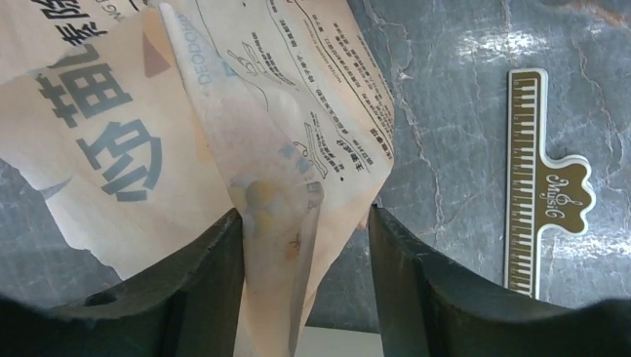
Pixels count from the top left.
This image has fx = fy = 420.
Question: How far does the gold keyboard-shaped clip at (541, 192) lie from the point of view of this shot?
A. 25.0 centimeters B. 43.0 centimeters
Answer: A

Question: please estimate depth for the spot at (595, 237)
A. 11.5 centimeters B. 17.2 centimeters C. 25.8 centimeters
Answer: C

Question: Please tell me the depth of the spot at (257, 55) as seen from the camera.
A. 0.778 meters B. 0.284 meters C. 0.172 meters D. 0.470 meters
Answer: C

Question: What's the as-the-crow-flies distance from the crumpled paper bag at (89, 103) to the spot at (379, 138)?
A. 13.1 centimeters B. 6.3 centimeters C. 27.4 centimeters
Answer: A

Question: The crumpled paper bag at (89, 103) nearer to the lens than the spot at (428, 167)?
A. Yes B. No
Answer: A

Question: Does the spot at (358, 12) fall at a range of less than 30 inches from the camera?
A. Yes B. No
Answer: A

